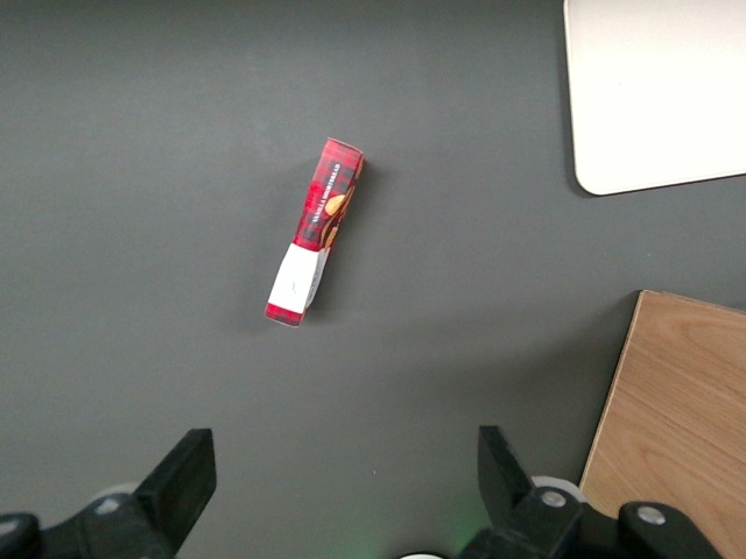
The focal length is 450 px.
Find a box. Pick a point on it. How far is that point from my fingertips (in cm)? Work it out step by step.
Where the fingertips would meet: pixel (342, 430), depth ≈ 16.3 cm
Box: pixel (316, 231), depth ≈ 48.4 cm
Forward = object depth − fingertip depth = 48.4 − 16.3 = 32.1 cm
Right of the fingertips ≈ -5.2 cm
Down from the fingertips ≈ -11.1 cm
Distance = √(forward² + right² + down²) = √(32.1² + (-5.2)² + (-11.1)²) = 34.4 cm
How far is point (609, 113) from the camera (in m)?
0.57
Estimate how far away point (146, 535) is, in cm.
8.8
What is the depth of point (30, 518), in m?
0.10
